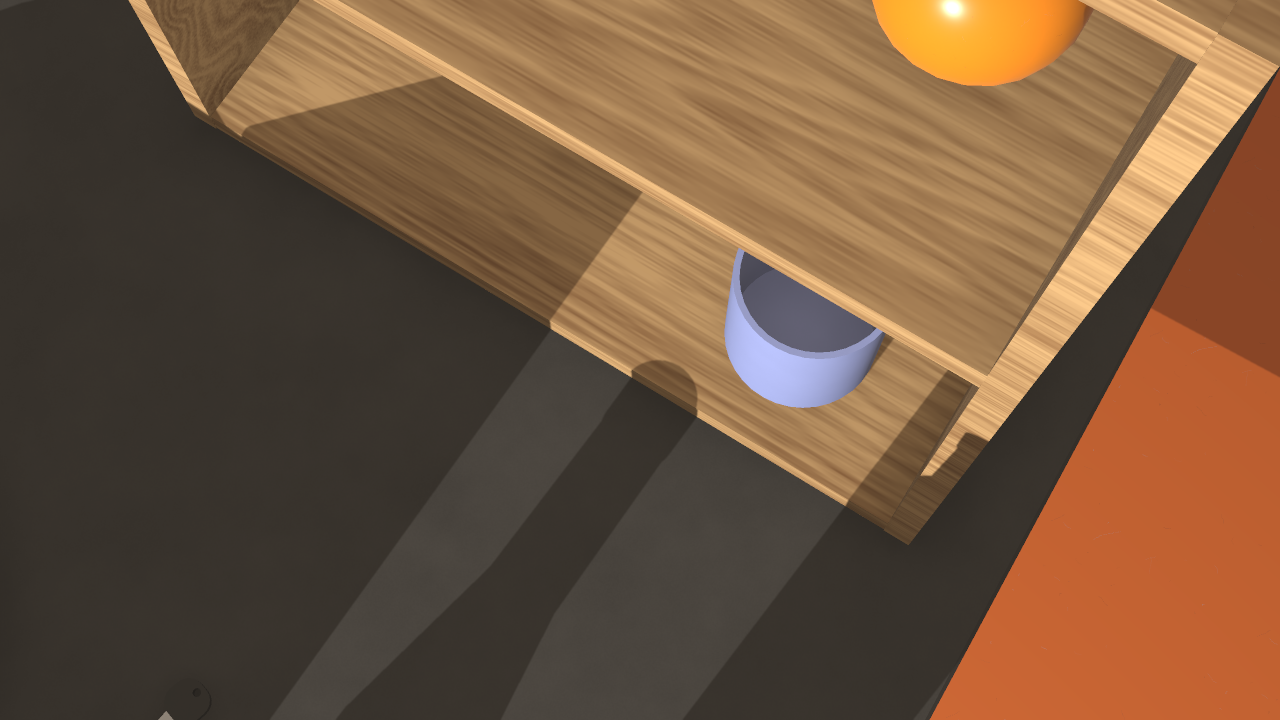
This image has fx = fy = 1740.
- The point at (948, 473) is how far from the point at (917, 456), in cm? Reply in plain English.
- About 13.0 cm, straight-line.
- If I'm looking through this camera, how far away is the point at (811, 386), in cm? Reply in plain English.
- 80.1 cm, roughly.
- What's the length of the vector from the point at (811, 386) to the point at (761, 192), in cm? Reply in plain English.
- roughly 21.1 cm
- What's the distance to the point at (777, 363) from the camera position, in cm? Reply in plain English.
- 78.0 cm.
